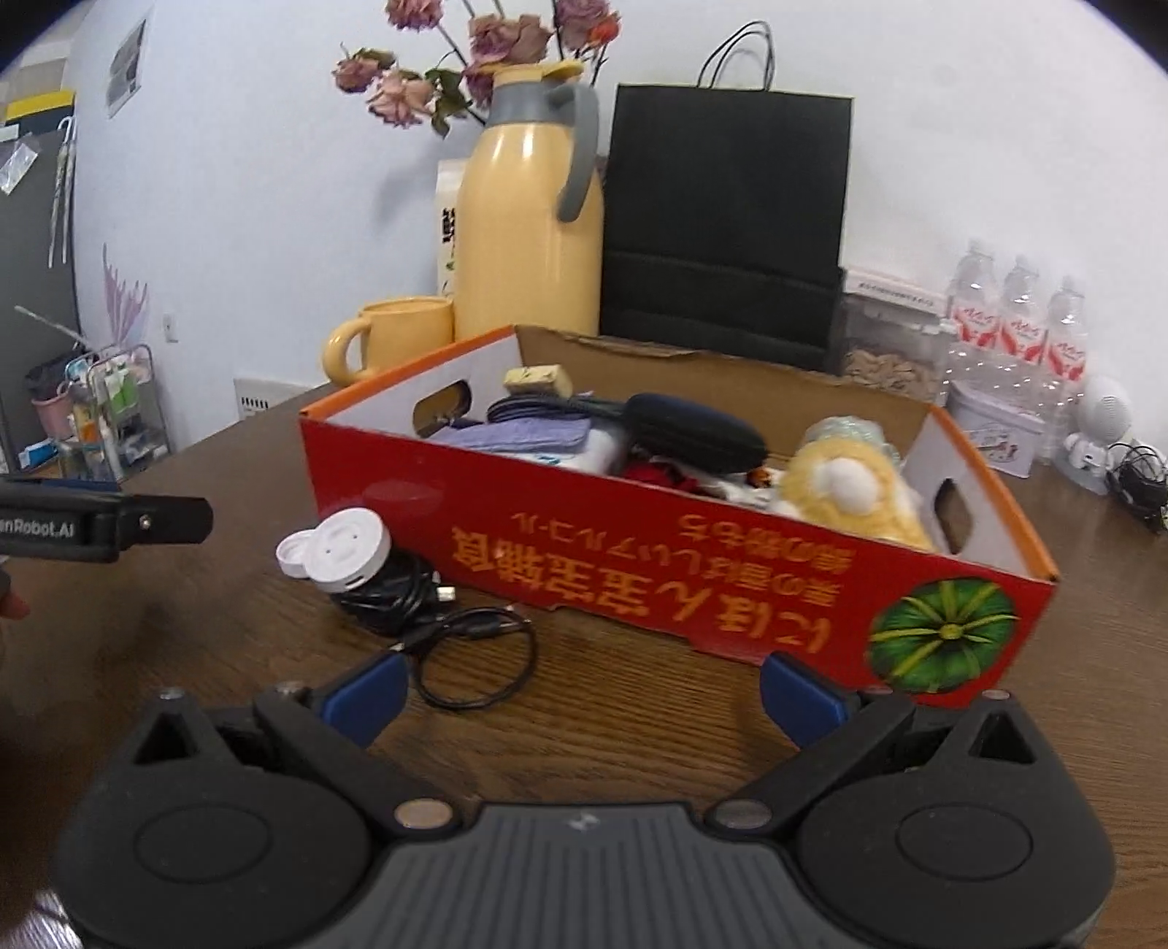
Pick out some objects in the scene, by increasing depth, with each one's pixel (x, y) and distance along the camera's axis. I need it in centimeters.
1. red cardboard box: [737, 583]; 18.7 cm
2. yellow plush toy: [839, 482]; 19.1 cm
3. coiled black cable: [402, 602]; 20.5 cm
4. white round plastic device: [351, 545]; 21.7 cm
5. white round plastic device: [290, 552]; 23.9 cm
6. purple folded cloth: [561, 435]; 26.5 cm
7. pink dried flower: [479, 82]; 40.2 cm
8. pink dried flower: [399, 101]; 41.2 cm
9. yellow thermos jug: [528, 239]; 41.5 cm
10. clear plastic bottle: [1022, 336]; 42.0 cm
11. clear plastic bottle: [973, 314]; 43.9 cm
12. yellow mug: [394, 333]; 45.9 cm
13. black paper bag: [724, 208]; 46.2 cm

